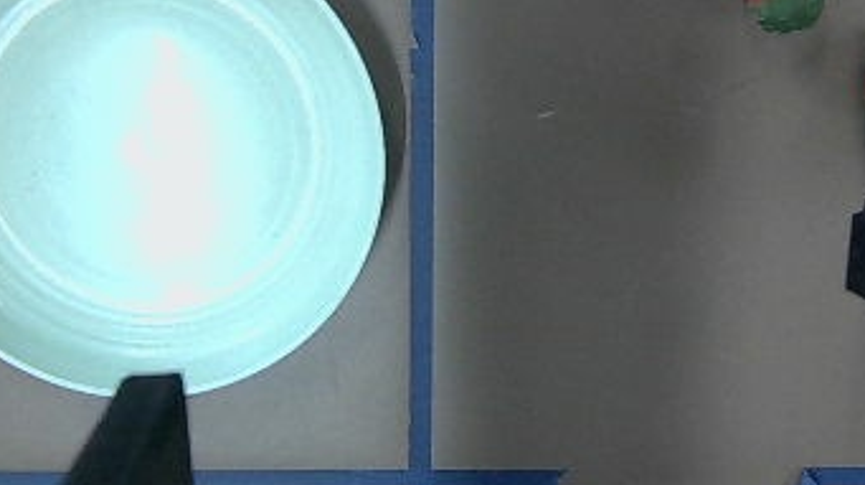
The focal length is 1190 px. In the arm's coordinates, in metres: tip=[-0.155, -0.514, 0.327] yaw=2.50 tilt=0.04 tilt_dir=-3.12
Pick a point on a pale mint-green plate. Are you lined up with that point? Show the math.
Pale mint-green plate: at (135, 138)
Going straight down, the gripper lands at: (477, 67)
Error right in the picture ≈ -0.137 m
Error up in the picture ≈ -0.026 m
Picture right, in the arm's axes = (cos(yaw), sin(yaw)) = (cos(2.50), sin(2.50)) = (-0.801, 0.598)
Picture up, in the arm's axes = (-sin(yaw), cos(yaw)) = (-0.598, -0.801)
Move = error right × picture right + error up × picture up = -0.137 × (-0.801, 0.598) + (-0.026) × (-0.598, -0.801) = (0.125, -0.061) m
Target = tip + move = (-0.155, -0.514) + (0.125, -0.061) = (-0.030, -0.575) m
Length of the move = √(0.125² + (-0.061)²) = 0.139 m
Lined up (within 0.02 m)? 0.139 ≥ 0.02, so no
